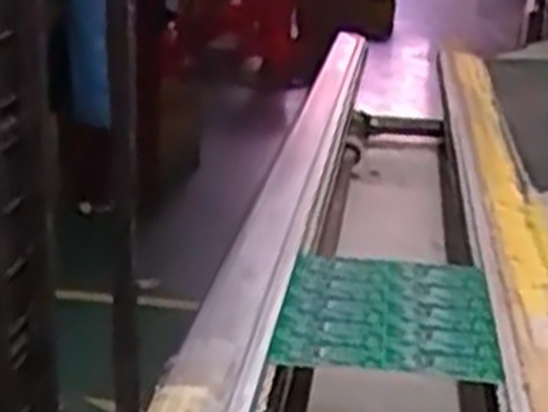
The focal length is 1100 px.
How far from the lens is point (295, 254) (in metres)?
0.81

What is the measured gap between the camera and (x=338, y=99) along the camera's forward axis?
5.567ft

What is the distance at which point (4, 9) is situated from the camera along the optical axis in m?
1.20

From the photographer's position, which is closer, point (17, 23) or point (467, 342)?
point (467, 342)

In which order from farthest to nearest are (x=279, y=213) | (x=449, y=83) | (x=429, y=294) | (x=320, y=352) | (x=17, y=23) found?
(x=449, y=83), (x=17, y=23), (x=279, y=213), (x=429, y=294), (x=320, y=352)

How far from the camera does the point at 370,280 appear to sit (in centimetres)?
76.0

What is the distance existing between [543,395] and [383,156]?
130.5 centimetres

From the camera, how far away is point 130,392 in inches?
71.81

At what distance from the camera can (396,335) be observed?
0.66 m

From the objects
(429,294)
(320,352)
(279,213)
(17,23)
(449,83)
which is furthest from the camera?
(449,83)

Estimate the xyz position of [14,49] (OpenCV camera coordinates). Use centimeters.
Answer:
(-28.8, -17.4, 121.9)

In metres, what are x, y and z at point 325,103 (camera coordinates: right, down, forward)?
(0.078, -0.156, 1.687)

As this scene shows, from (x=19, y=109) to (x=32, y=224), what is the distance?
0.15m

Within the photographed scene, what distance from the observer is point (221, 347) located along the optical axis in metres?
0.61

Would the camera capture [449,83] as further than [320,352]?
Yes

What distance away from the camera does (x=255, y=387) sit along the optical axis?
0.59 m

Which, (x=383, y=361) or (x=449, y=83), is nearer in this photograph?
(x=383, y=361)

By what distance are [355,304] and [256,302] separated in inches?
2.52

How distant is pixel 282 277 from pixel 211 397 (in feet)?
0.74

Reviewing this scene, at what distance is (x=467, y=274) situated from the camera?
30.39 inches

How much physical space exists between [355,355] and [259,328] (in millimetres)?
72

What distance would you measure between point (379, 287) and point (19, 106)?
2.262ft

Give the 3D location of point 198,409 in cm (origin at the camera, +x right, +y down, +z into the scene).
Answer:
(-3.7, 9.9, 53.0)
